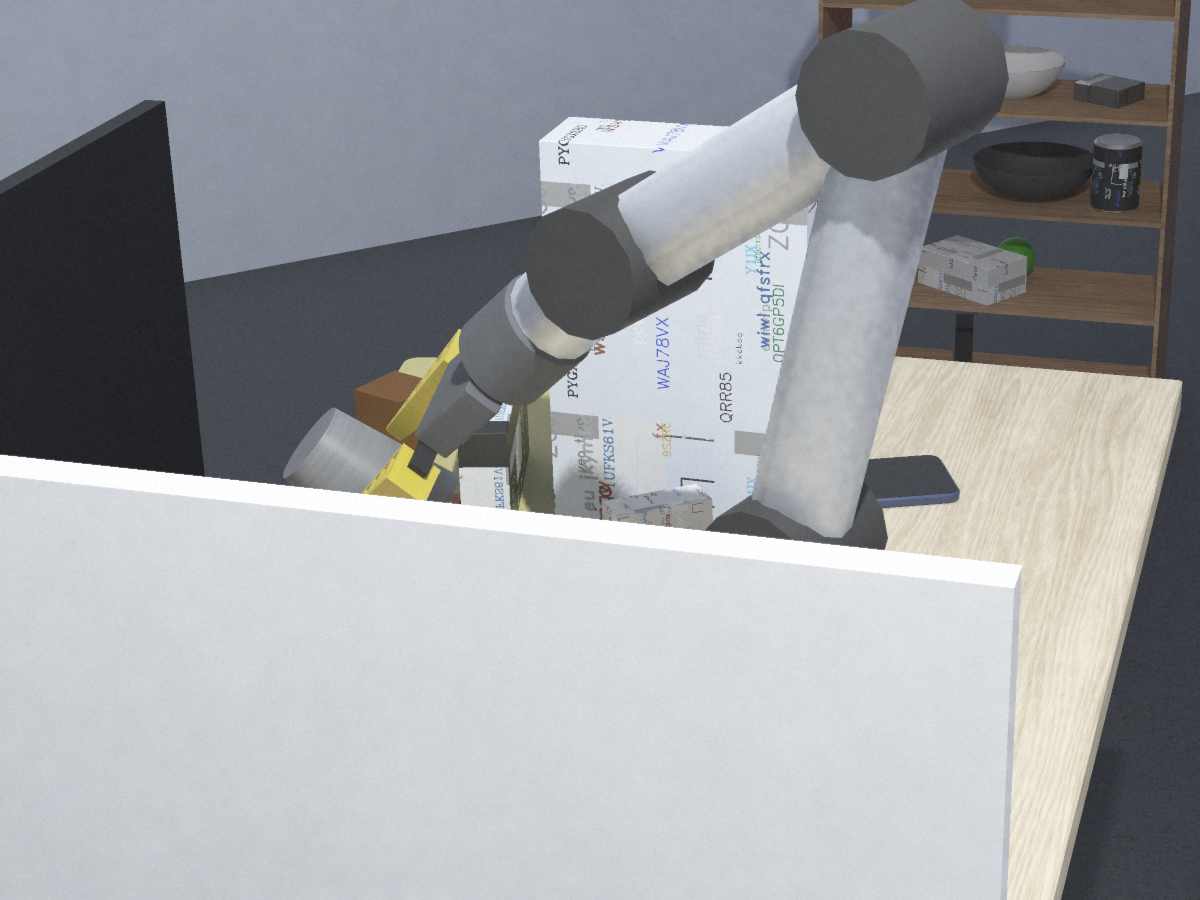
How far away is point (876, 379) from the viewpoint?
1.274 metres

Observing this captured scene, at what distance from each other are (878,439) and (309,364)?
7.710ft

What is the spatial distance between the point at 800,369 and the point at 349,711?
35.6 centimetres

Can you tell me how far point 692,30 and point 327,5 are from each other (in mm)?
801

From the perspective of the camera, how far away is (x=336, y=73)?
454.0cm

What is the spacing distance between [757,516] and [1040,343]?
113.78 inches

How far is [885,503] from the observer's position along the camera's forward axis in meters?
1.775

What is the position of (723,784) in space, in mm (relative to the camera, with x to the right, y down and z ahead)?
(52, 140, 995)

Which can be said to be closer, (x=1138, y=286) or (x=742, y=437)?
(x=742, y=437)

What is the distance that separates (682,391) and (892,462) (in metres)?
0.278

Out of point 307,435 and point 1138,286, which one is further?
point 1138,286

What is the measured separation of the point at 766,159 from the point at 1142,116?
8.275 ft

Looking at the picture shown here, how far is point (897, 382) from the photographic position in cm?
200.5

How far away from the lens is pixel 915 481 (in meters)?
1.800

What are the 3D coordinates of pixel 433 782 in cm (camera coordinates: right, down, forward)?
(-7.3, 14.5, 104.1)

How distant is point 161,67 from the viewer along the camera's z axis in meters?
4.376

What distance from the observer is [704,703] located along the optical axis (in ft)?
3.222

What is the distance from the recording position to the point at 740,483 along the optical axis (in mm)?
1631

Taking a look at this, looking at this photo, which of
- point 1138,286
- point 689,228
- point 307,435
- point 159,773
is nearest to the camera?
point 159,773

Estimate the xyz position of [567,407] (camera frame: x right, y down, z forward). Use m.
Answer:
(-0.023, -0.029, 1.652)

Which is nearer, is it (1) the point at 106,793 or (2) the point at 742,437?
(1) the point at 106,793

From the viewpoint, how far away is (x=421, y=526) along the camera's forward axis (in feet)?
3.250

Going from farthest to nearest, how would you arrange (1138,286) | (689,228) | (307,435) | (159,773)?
(1138,286), (307,435), (689,228), (159,773)
